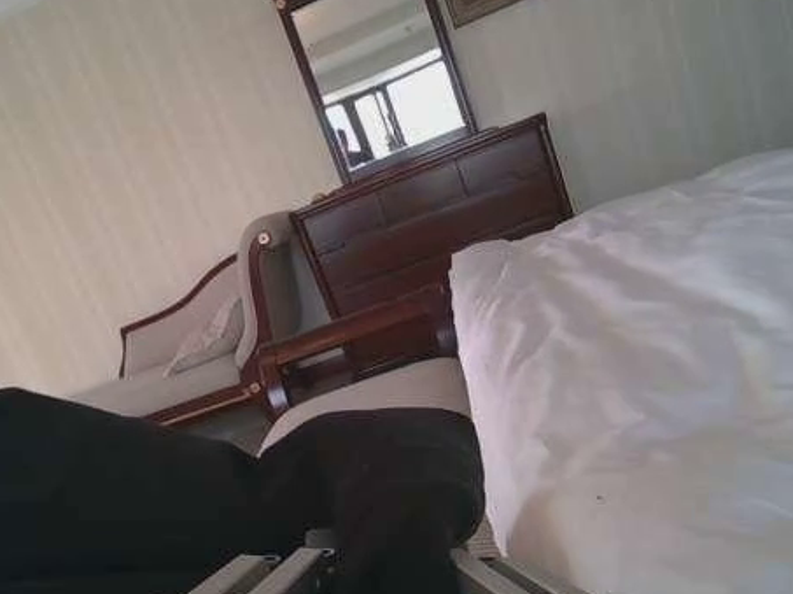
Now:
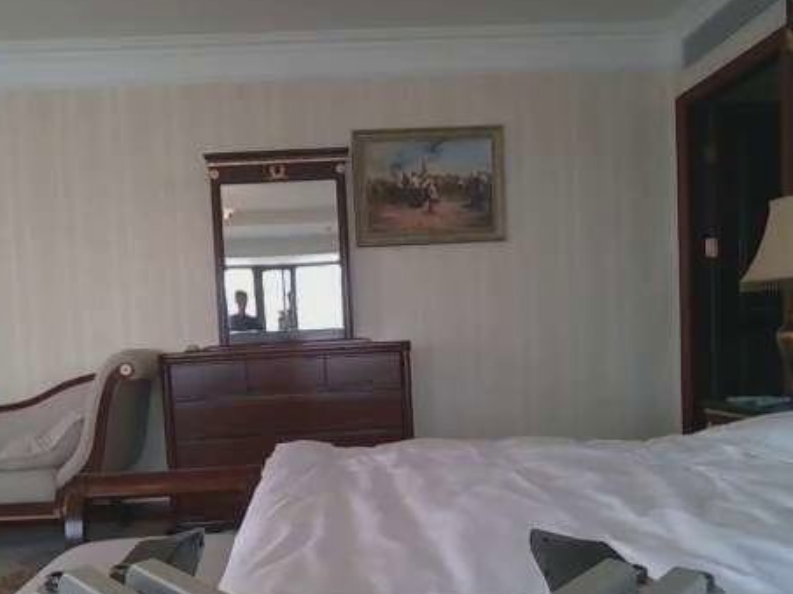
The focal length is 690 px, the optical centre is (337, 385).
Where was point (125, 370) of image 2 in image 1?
[263, 239]
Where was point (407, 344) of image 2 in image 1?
[542, 116]
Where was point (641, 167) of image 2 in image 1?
out of view
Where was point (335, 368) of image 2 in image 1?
[470, 170]
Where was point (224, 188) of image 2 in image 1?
[296, 15]
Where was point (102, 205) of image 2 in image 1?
[182, 82]
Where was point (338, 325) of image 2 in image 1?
[457, 124]
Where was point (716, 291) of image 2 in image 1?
out of view
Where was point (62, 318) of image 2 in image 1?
[185, 210]
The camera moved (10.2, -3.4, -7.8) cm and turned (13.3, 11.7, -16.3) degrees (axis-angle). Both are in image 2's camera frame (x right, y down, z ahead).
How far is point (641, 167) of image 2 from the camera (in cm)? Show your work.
Same point in image 1: out of view, so can't triangulate
Estimated depth ≈ 368.9 cm
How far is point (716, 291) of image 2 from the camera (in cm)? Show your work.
Same point in image 1: out of view, so can't triangulate
Estimated depth ≈ 356.5 cm
